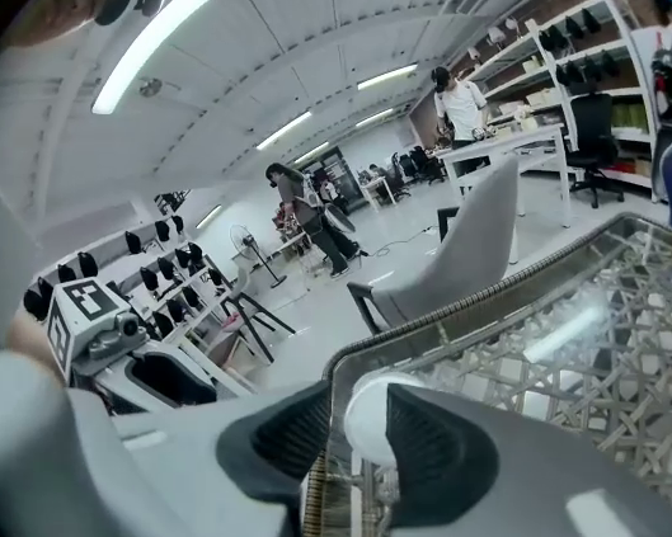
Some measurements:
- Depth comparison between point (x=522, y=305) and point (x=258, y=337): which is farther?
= point (x=258, y=337)
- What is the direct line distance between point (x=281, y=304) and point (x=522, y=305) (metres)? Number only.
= 2.77
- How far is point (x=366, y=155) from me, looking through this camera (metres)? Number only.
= 4.62
